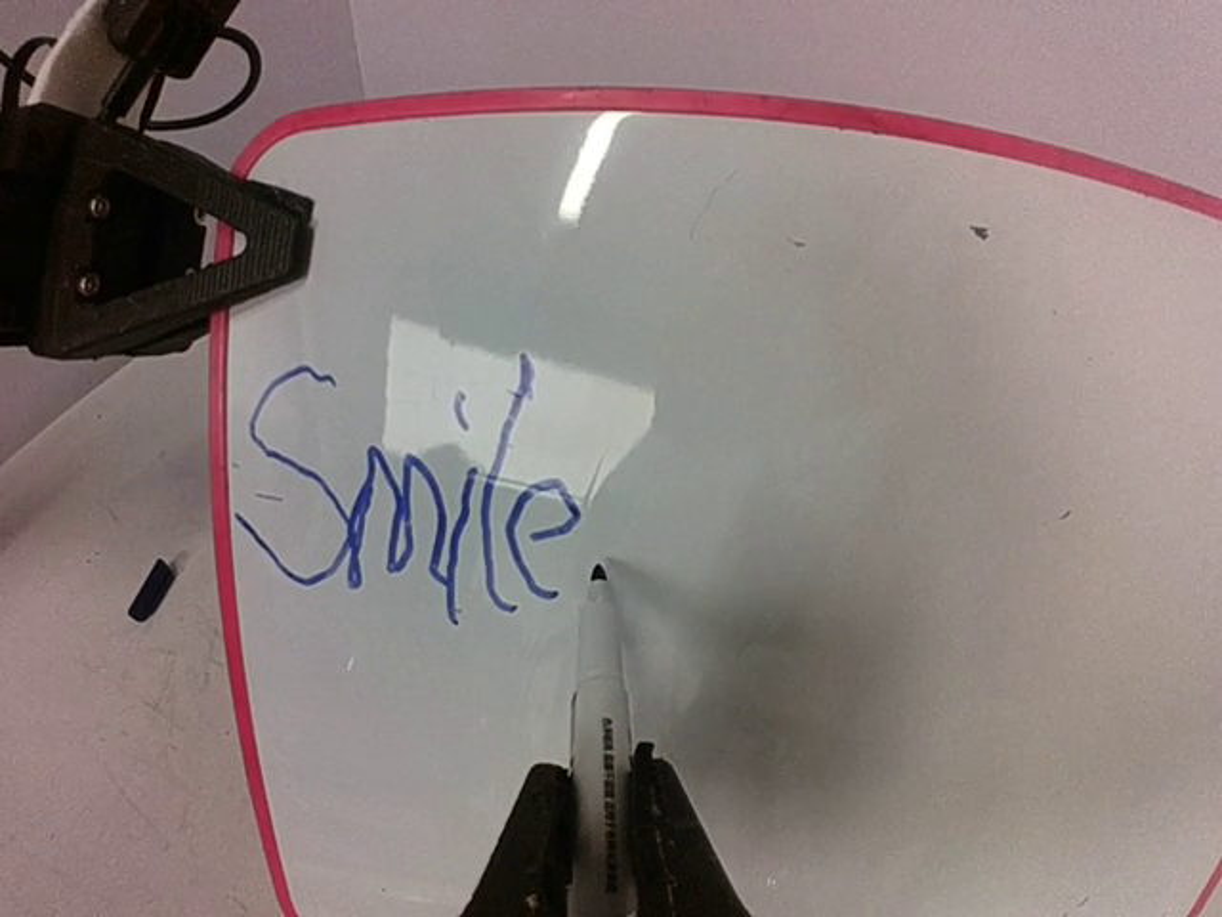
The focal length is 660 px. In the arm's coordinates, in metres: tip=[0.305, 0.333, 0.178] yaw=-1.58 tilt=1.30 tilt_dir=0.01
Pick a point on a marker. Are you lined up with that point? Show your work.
Marker: at (600, 893)
Spot straight below the gripper: (611, 790)
Offset right in the picture ≈ -0.001 m
Offset up in the picture ≈ -0.020 m
Picture right, in the arm's axes = (cos(yaw), sin(yaw)) = (cos(-1.58), sin(-1.58)) = (-0.009, -1.000)
Picture up, in the arm's axes = (-sin(yaw), cos(yaw)) = (1.000, -0.009)
Move = offset right × picture right + offset up × picture up = -0.001 × (-0.009, -1.000) + (-0.020) × (1.000, -0.009) = (-0.020, 0.001) m
New position = tip + move = (0.305, 0.333) + (-0.020, 0.001) = (0.285, 0.334) m
Length of the move = √((-0.020)² + 0.001²) = 0.02002 m
Lined up (within 0.02 m)? 0.02002 ≥ 0.02, so no
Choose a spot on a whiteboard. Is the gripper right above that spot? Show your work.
Whiteboard: at (860, 381)
Spot straight below the gripper: (611, 790)
Offset right in the picture ≈ 0.052 m
Offset up in the picture ≈ 0.068 m
Picture right, in the arm's axes = (cos(yaw), sin(yaw)) = (cos(-1.58), sin(-1.58)) = (-0.009, -1.000)
Picture up, in the arm's axes = (-sin(yaw), cos(yaw)) = (1.000, -0.009)
Move = offset right × picture right + offset up × picture up = 0.052 × (-0.009, -1.000) + 0.068 × (1.000, -0.009) = (0.068, -0.053) m
New position = tip + move = (0.305, 0.333) + (0.068, -0.053) = (0.373, 0.280) m
Length of the move = √(0.068² + (-0.053)²) = 0.086 m
Lined up (within 0.02 m)? 0.086 ≥ 0.02, so no
